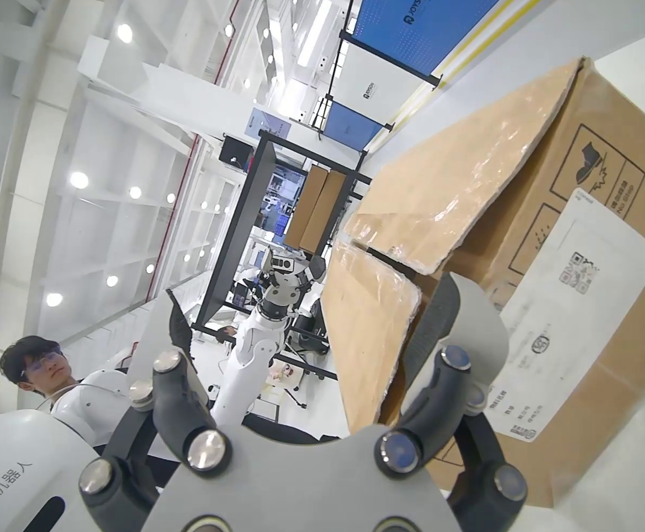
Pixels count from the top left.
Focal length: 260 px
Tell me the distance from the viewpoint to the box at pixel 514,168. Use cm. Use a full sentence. The z-distance from the camera to the box at pixel 514,168 is 12.1 cm.
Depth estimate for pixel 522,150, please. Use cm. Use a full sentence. Looking through the camera, pixel 522,150 is about 12.1 cm away.
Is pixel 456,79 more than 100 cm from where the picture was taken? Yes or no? Yes.
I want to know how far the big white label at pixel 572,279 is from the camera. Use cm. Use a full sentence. The depth at the big white label at pixel 572,279 is 13.5 cm.
